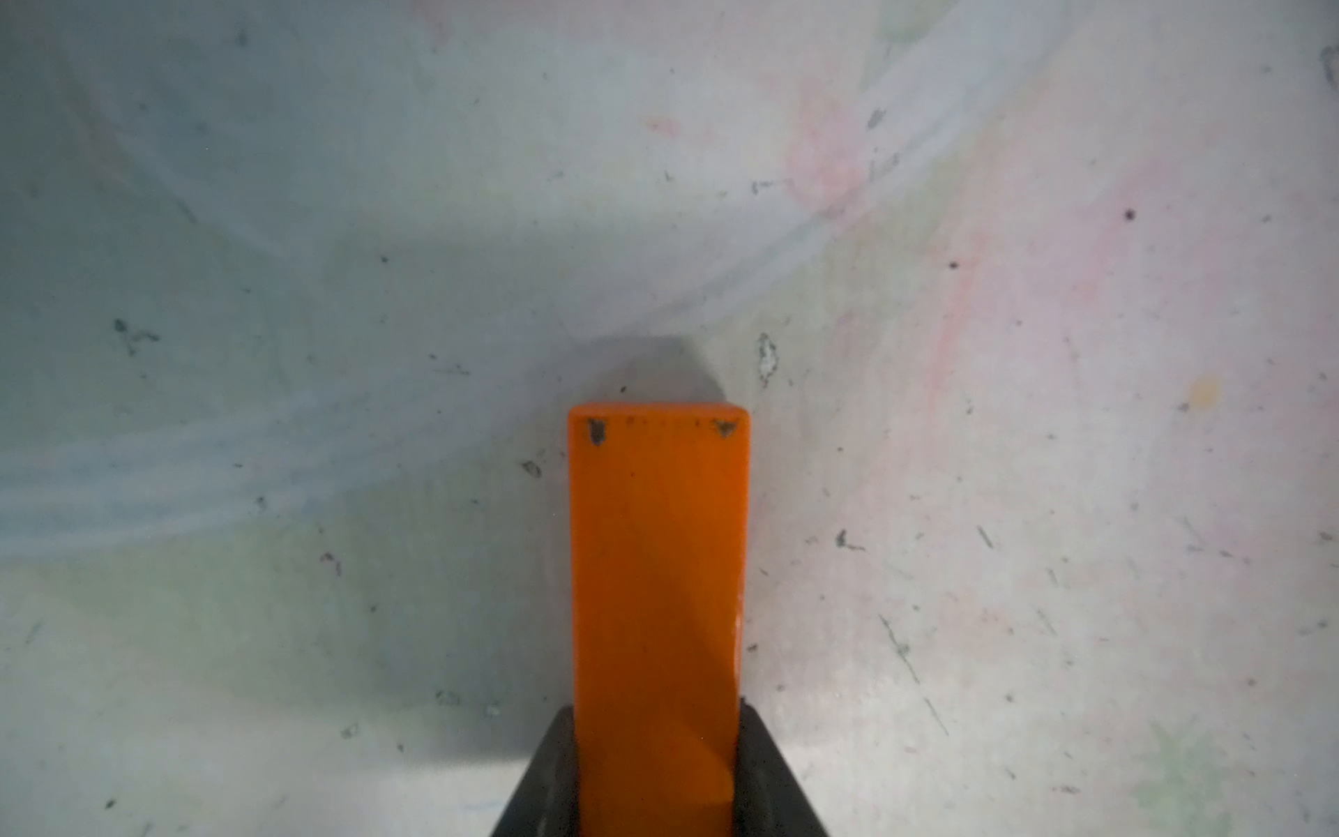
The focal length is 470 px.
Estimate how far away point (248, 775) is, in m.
0.095
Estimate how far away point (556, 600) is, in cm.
9.0
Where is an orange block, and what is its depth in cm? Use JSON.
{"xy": [648, 486], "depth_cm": 7.1}
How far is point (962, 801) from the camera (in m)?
0.100
